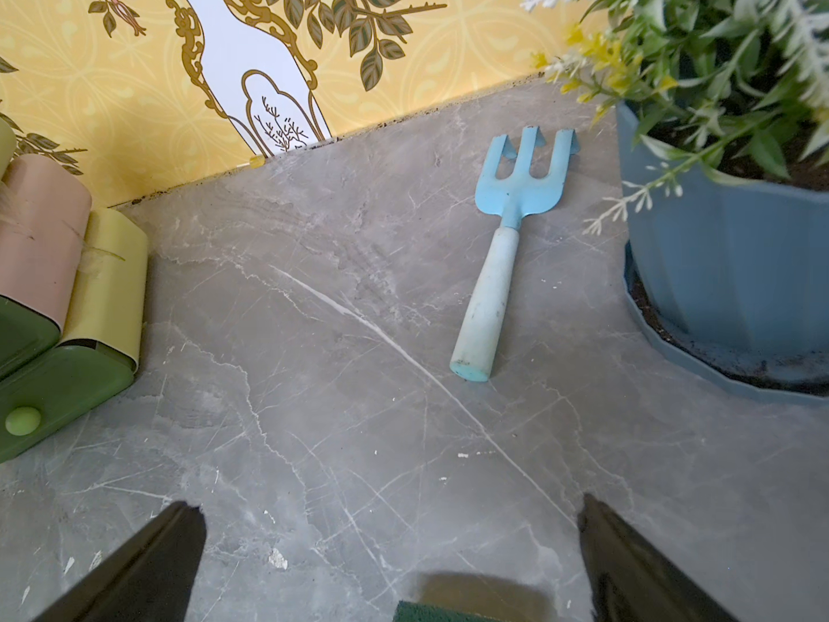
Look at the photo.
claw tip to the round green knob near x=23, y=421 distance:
16.7 in
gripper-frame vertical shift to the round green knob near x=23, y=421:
down: 6.5 in
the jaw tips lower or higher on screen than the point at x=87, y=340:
lower
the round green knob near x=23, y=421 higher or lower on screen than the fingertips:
higher
